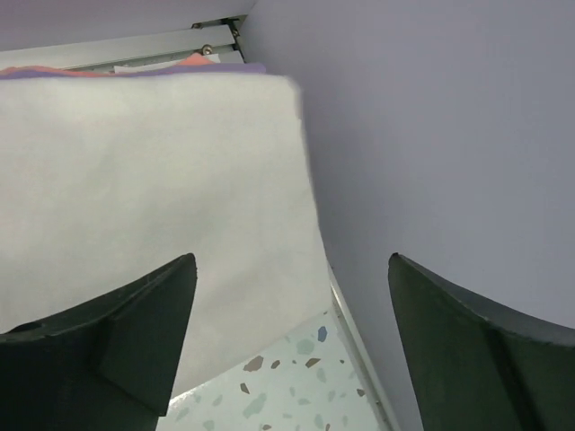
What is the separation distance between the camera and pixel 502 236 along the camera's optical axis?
10.28 inches

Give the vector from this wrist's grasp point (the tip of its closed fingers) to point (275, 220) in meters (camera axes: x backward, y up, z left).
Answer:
(-0.127, 0.018, 0.014)

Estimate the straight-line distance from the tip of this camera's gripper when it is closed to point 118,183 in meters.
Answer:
0.13

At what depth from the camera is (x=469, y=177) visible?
0.26m

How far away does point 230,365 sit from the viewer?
0.25m

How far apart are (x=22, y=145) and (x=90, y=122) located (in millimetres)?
36

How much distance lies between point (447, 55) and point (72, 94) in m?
0.24

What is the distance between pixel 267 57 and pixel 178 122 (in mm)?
200

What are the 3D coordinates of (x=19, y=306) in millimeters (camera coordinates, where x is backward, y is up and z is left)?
(-191, -47, 151)

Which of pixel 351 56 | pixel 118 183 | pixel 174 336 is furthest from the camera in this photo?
pixel 351 56

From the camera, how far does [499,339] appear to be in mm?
69

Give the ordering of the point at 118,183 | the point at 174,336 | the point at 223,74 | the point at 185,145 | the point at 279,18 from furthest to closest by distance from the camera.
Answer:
the point at 279,18
the point at 223,74
the point at 185,145
the point at 118,183
the point at 174,336

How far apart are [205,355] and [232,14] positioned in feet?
1.12

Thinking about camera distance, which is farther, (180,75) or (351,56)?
(351,56)

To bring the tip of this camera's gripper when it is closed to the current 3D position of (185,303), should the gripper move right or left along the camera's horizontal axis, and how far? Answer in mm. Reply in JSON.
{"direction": "left", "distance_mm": 40}

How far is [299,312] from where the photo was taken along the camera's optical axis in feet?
0.94

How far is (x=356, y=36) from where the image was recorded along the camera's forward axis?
0.970 feet

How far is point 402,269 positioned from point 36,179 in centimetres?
19.5

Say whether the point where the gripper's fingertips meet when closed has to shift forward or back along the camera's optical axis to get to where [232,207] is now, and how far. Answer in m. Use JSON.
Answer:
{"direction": "forward", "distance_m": 0.109}

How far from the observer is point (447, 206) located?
0.944 feet

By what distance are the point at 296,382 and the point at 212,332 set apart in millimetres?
148

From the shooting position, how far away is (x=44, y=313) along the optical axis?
0.20 metres

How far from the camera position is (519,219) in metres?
0.25

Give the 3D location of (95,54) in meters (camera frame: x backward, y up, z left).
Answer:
(-0.301, 0.144, 0.172)

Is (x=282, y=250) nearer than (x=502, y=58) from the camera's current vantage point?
No

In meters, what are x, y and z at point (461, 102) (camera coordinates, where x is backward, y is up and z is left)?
(-0.249, 0.084, -0.119)

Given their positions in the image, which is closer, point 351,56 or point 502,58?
point 502,58
